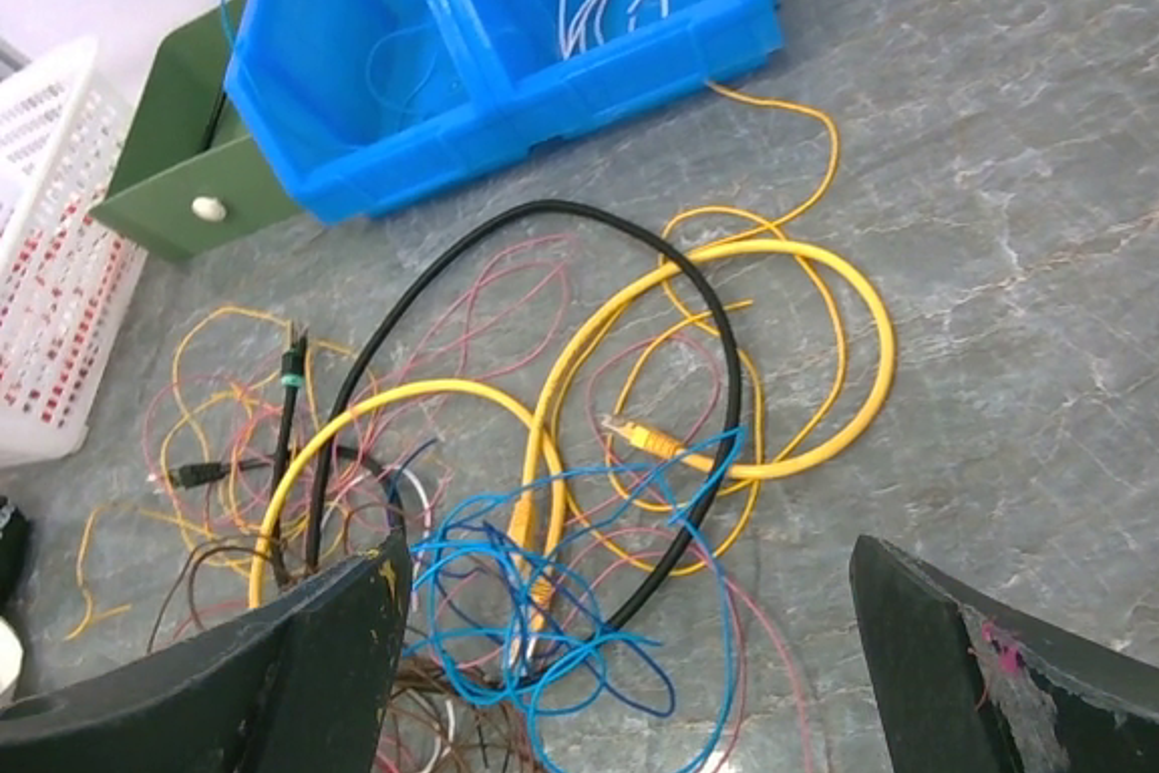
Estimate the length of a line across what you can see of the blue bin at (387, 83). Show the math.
Physical size ≈ 26.1 cm
Edge pixels: (228, 92), (681, 92)
Size in pixels = 681 - 228 = 453 px
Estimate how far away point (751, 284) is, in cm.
37.7
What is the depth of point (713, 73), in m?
0.413
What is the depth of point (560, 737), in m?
0.330
